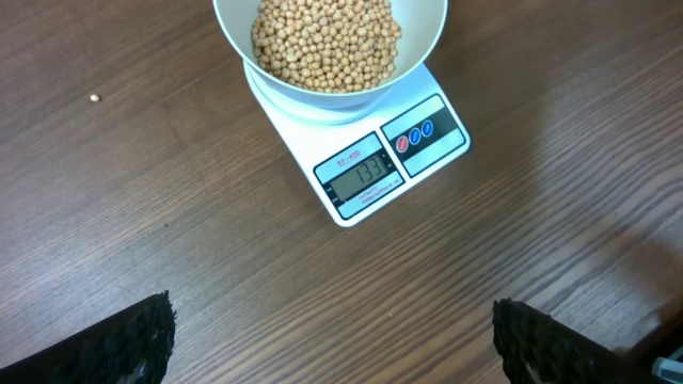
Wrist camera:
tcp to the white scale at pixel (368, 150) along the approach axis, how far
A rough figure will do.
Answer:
roughly 23 cm
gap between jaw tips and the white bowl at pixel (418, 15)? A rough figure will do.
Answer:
roughly 26 cm
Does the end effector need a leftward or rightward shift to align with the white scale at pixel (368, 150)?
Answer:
right
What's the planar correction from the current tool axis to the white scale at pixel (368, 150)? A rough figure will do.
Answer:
right 2 cm; down 3 cm
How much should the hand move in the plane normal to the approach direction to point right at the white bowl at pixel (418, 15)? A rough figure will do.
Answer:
right 6 cm; up 8 cm
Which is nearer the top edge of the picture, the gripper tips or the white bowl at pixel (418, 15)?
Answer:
the white bowl at pixel (418, 15)
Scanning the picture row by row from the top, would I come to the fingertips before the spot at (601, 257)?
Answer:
no
